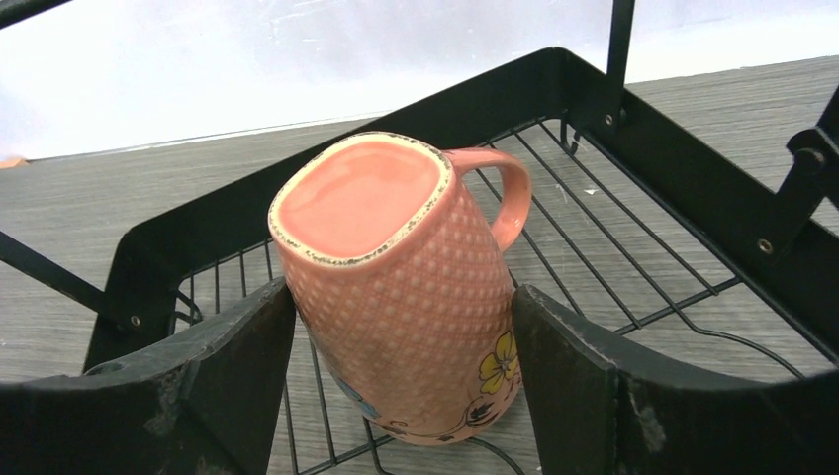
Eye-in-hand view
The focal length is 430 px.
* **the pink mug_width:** 6.8cm.
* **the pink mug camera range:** 10.3cm.
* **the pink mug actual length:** 9.6cm.
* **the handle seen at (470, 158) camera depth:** 14.0cm.
